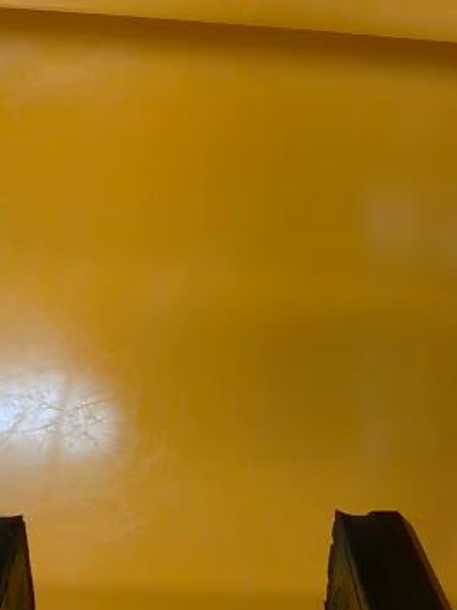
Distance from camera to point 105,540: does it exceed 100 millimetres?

yep

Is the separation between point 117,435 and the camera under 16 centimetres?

nope

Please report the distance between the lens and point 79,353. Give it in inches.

Around 9.1 inches.

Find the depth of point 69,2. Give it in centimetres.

Depth: 12.4 centimetres.

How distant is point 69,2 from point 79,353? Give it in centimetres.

They're about 13.3 centimetres apart.

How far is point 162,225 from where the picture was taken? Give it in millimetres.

Somewhere near 213 millimetres.

